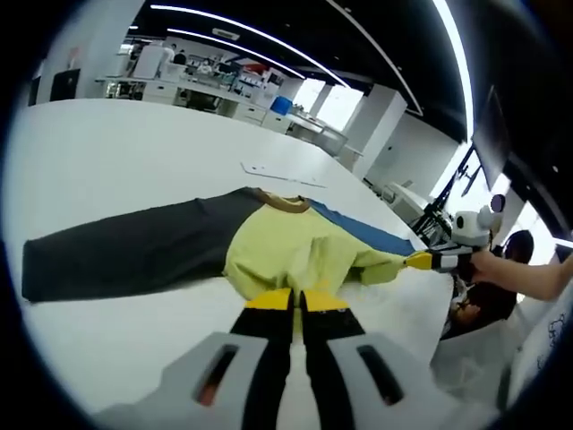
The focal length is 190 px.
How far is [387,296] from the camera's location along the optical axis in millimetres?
310

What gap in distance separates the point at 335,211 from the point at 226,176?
29.2 centimetres

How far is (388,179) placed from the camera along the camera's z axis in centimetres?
489.2

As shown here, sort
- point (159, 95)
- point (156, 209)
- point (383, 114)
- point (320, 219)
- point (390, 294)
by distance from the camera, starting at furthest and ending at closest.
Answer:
1. point (383, 114)
2. point (159, 95)
3. point (320, 219)
4. point (390, 294)
5. point (156, 209)

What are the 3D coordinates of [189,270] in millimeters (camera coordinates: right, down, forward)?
(-119, 67, 181)

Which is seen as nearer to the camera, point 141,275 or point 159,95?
point 141,275

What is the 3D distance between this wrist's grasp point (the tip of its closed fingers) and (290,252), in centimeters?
16.3

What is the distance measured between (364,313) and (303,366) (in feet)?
0.47

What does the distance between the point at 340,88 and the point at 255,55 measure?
337.6 cm

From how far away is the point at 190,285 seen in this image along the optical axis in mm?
172

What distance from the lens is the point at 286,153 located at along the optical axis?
2.454 feet

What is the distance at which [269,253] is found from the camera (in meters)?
0.26

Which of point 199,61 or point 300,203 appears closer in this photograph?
point 300,203

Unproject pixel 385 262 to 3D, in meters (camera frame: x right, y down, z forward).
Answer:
(0.148, 0.086, 0.275)

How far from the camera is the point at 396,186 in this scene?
7.308 ft

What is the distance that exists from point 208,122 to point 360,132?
4.43 meters

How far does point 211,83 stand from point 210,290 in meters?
4.03

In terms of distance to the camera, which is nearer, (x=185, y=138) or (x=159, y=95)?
(x=185, y=138)

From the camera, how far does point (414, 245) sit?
24.53 inches

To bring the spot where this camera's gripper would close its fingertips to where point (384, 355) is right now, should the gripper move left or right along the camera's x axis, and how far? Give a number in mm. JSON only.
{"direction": "right", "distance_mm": 33}

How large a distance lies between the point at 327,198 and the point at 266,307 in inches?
19.34

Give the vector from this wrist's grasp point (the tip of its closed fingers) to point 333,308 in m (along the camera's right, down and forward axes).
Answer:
(0.021, -0.004, -0.044)

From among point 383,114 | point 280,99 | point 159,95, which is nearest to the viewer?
point 159,95

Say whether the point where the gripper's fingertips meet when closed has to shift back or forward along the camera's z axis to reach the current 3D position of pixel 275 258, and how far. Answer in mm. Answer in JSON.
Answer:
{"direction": "forward", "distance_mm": 134}

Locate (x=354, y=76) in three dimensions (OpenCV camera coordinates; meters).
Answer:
(1.767, -3.935, 4.348)

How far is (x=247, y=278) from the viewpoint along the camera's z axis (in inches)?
8.32

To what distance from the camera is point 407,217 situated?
2465 mm
